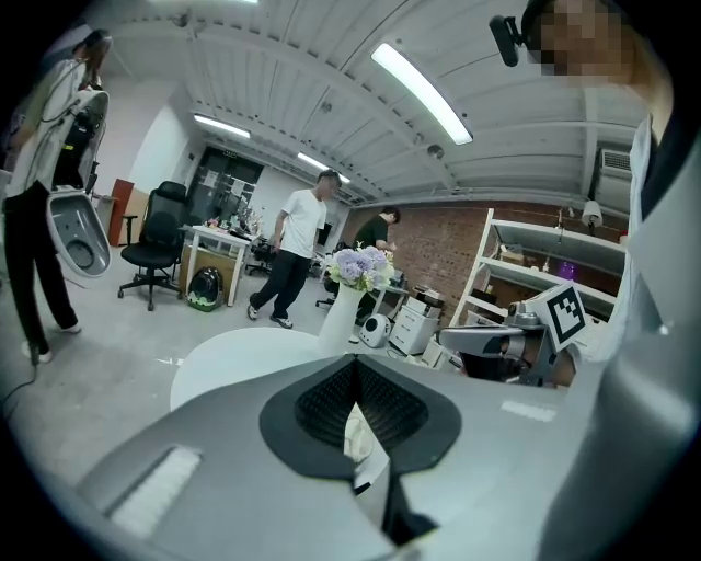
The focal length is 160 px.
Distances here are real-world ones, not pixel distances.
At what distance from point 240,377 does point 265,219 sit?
497.1 cm

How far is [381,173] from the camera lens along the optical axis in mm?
3154

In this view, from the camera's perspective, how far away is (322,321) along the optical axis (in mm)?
2183

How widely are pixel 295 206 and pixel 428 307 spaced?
6.103ft

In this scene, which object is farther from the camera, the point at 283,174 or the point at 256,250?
the point at 283,174

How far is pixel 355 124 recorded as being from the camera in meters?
1.95

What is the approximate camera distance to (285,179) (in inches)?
166.47

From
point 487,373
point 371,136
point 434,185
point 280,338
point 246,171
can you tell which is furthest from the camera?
point 246,171

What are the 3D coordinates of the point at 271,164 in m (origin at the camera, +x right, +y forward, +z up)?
(-2.153, 3.583, 2.847)

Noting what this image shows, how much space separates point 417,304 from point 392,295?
3.023ft

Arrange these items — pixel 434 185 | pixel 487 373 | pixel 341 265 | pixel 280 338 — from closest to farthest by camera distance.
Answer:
pixel 487 373 < pixel 341 265 < pixel 280 338 < pixel 434 185

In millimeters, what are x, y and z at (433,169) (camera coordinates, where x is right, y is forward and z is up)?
(1179, 2091, 1568)

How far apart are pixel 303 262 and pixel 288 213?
50.6cm

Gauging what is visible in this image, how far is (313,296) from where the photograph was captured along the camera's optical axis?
3102 millimetres

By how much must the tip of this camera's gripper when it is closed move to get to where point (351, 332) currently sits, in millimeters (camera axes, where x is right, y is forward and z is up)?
(-16, 350, -114)

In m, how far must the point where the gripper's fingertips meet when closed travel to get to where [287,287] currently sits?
1.73

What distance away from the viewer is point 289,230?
4.933ft

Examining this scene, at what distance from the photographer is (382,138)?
209.1 centimetres

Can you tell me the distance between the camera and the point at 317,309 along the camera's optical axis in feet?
8.33

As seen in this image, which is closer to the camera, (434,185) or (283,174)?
(434,185)

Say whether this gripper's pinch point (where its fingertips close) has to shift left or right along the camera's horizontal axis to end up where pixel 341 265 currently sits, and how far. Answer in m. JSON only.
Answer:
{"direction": "left", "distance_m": 0.036}

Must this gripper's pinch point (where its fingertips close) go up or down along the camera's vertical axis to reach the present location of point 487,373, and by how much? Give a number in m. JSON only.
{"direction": "down", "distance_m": 0.076}

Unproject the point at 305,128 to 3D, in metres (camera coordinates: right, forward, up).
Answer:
(-0.866, 2.306, 2.578)

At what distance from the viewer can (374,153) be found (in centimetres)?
256.9

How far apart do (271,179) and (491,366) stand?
17.816 feet

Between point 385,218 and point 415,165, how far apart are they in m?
1.55
